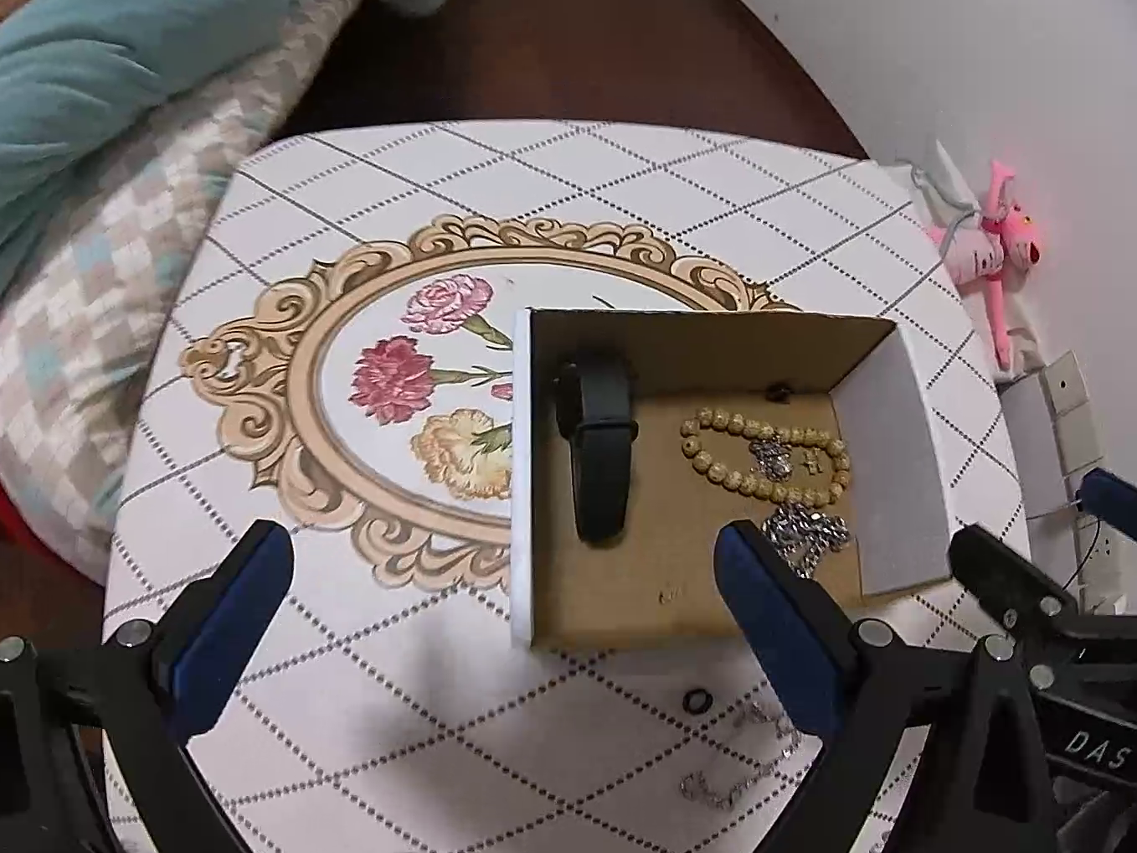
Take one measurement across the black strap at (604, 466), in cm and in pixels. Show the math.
Actual size ≈ 7.5 cm
Edges: (585, 354), (616, 535)
Size in pixels = √((616 − 585)² + (535 − 354)²) = 184 px
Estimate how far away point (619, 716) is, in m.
0.181
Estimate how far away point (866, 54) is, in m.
0.783
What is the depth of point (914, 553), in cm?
16.1
